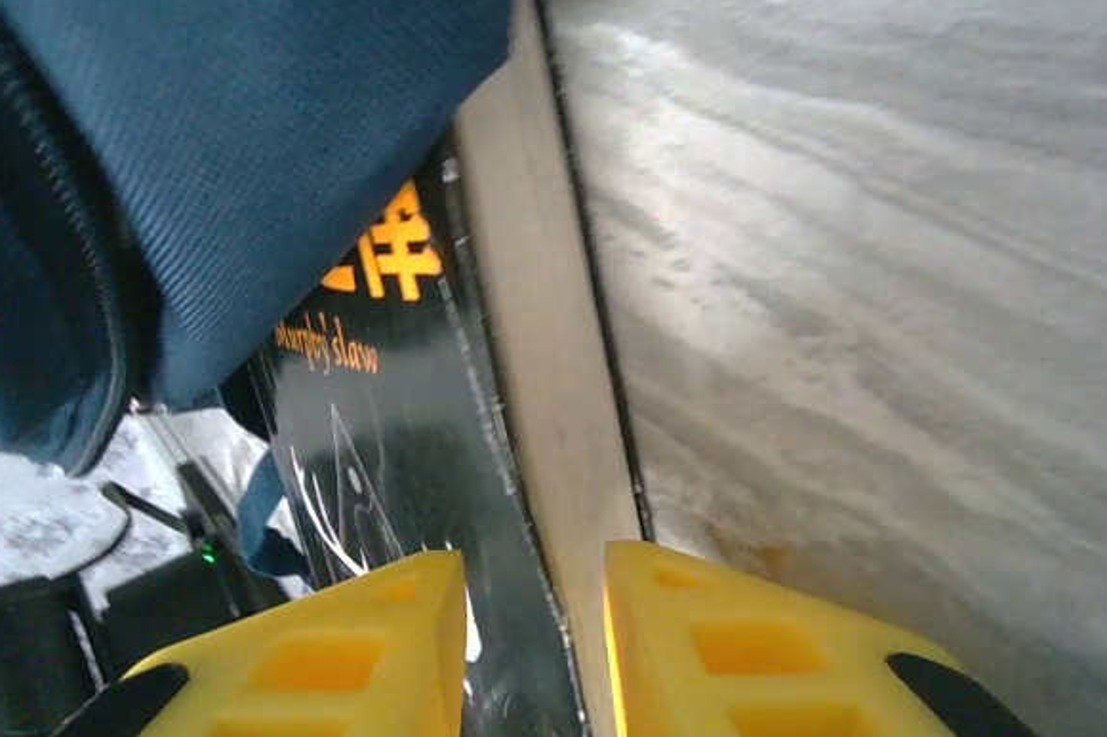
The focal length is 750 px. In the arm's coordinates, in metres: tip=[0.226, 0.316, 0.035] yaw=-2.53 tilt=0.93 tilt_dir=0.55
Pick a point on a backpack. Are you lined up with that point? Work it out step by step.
Backpack: at (235, 69)
Going straight down, the gripper lands at: (591, 546)
Gap right in the picture ≈ -0.024 m
Gap up in the picture ≈ 0.060 m
Picture right, in the arm's axes = (cos(yaw), sin(yaw)) = (cos(-2.53), sin(-2.53)) = (-0.819, -0.574)
Picture up, in the arm's axes = (-sin(yaw), cos(yaw)) = (0.574, -0.819)
Move = gap right * picture right + gap up * picture up = -0.024 * (-0.819, -0.574) + 0.060 * (0.574, -0.819) = (0.054, -0.035) m
Goal = tip + move = (0.226, 0.316) + (0.054, -0.035) = (0.280, 0.281) m
Length of the move = sqrt(0.054^2 + (-0.035)^2) = 0.064 m
Lined up (within 0.02 m)? 0.064 >= 0.02, so no
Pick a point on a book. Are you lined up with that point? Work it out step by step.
Book: at (387, 450)
Going straight down, the gripper lands at: (591, 546)
Gap right in the picture ≈ -0.047 m
Gap up in the picture ≈ -0.008 m (measured parallel to the ground, though from here the point appears above the landing spot)
Picture right, in the arm's axes = (cos(yaw), sin(yaw)) = (cos(-2.53), sin(-2.53)) = (-0.819, -0.574)
Picture up, in the arm's axes = (-sin(yaw), cos(yaw)) = (0.574, -0.819)
Move = gap right * picture right + gap up * picture up = -0.047 * (-0.819, -0.574) + (-0.008) * (0.574, -0.819) = (0.034, 0.034) m
Goal = tip + move = (0.226, 0.316) + (0.034, 0.034) = (0.260, 0.350) m
Length of the move = sqrt(0.034^2 + 0.034^2) = 0.048 m
Lined up (within 0.02 m)? 0.048 >= 0.02, so no
